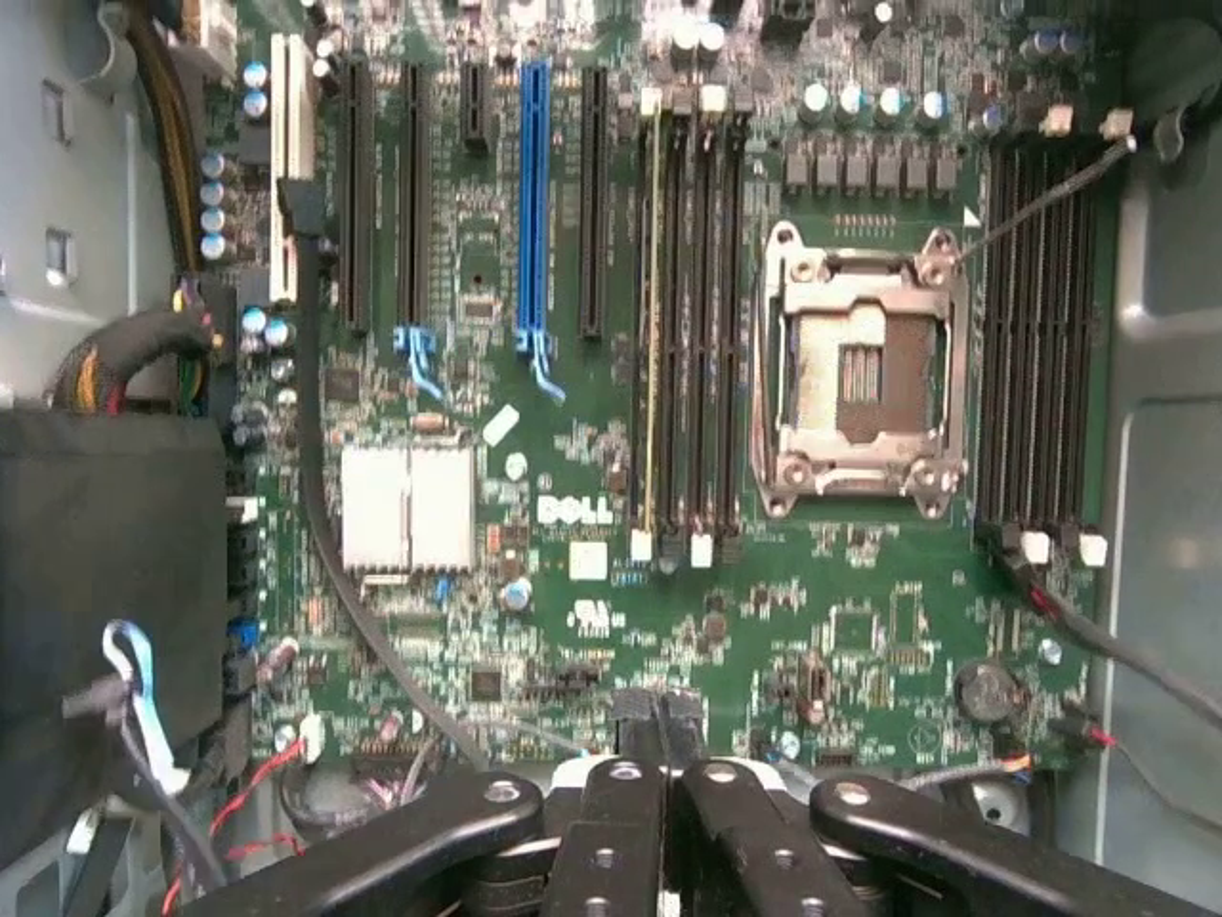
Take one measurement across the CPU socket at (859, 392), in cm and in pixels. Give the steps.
True size ≈ 8.5 cm
Endpoints: (858, 494), (861, 250)
Apparent size = √((861 - 858)² + (494 - 250)²) = 244 px
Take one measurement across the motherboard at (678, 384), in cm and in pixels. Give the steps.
True size ≈ 31.1 cm
Endpoints: (237, 384), (1102, 384)
Apparent size = 1102 - 237 = 865 px
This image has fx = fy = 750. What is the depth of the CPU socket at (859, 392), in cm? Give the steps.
Depth = focal length × true size / apparent size = 750 × 8.5 / 244 = 26.1 cm
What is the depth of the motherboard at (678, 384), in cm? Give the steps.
Depth = focal length × true size / apparent size = 750 × 31.1 / 865 = 27.0 cm
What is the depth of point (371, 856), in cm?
8.5
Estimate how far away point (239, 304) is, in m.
0.261
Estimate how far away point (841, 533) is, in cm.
27.2
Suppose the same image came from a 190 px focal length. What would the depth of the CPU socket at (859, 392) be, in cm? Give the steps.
Depth = focal length × true size / apparent size = 190 × 8.5 / 244 = 6.6 cm
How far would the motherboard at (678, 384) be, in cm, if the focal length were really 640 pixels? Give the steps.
Depth = focal length × true size / apparent size = 640 × 31.1 / 865 = 23.0 cm
